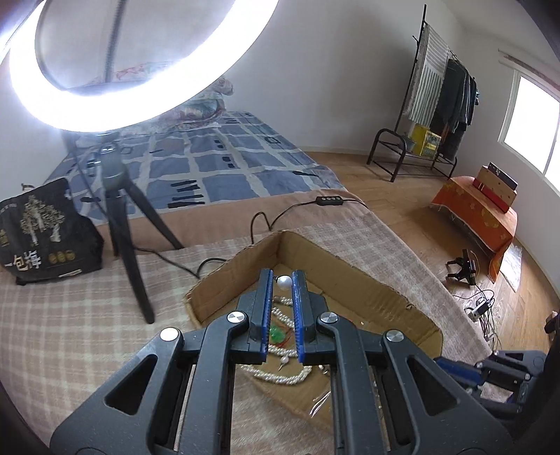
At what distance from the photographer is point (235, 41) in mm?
121

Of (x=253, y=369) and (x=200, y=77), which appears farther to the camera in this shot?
(x=253, y=369)

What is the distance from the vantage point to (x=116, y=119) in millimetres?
125

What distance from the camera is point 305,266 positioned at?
29.3cm

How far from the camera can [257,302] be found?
3.48 inches

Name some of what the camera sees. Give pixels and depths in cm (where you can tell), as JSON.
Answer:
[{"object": "single white pearl earring", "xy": [284, 281], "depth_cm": 11.9}, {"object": "black printed bag", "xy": [42, 238]}]

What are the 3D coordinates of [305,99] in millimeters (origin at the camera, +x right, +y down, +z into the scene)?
(181, -898, 1416)

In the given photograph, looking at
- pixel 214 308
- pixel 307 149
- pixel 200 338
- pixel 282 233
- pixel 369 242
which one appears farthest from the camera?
pixel 307 149

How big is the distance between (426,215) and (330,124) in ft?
3.436

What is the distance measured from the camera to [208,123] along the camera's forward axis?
2.791 feet

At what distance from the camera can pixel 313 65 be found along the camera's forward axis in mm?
1245

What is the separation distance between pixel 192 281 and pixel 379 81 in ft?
6.837

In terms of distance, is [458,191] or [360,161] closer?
[458,191]

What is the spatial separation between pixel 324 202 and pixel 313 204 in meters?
0.025

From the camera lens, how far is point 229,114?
3.782ft

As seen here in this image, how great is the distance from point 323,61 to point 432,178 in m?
1.808

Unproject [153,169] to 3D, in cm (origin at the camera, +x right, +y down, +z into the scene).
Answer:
(-35.4, -14.2, 51.3)

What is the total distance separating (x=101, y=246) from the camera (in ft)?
0.848
